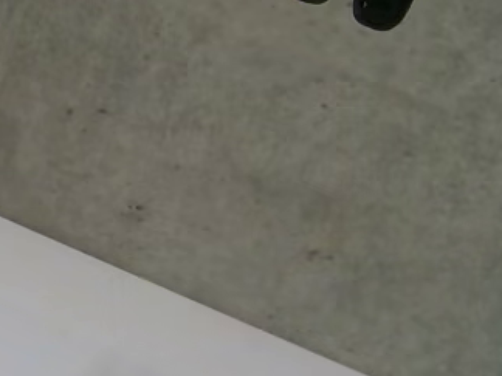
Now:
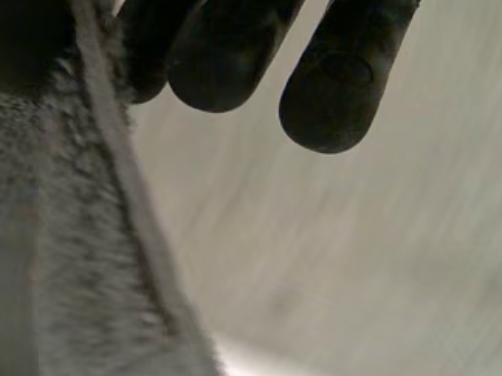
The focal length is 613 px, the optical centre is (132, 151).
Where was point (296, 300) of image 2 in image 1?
[144, 216]
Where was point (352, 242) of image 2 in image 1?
[198, 167]
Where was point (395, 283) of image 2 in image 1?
[230, 206]
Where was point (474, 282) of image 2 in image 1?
[295, 209]
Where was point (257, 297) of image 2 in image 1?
[110, 212]
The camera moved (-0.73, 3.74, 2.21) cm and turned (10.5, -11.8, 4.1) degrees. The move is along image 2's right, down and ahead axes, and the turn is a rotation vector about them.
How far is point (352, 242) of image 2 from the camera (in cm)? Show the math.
Match in image 1: (198, 167)
Lens distortion: small
Corrected for the turn = (198, 167) rotated by (-10.5, 11.8, -4.1) degrees = (339, 275)
Parallax in y = 275 − 242 = 33 px
Pixels from centre = 275 − 151 = 124 px
Depth = (focal length × move down − pixels from centre × move ahead) ÷ parallax = (613 × 3.74 − 124 × 2.21) ÷ 33 = (2292.62 − 274.04) ÷ 33 = 2018.58 ÷ 33 = 61.2 cm
